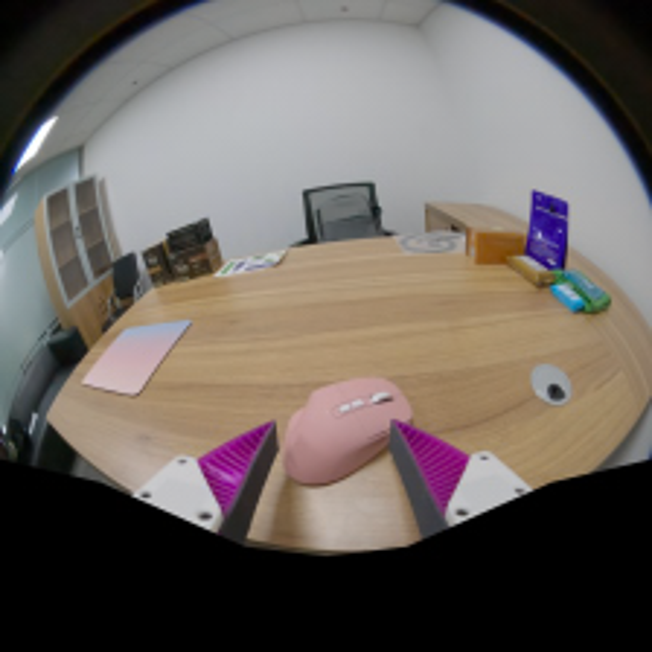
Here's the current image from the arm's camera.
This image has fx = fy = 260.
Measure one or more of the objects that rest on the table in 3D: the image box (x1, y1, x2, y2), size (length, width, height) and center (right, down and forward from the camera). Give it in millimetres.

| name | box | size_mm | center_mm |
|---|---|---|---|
| pink computer mouse | [282, 378, 413, 483] | [119, 62, 42] | [16, 87, 201] |

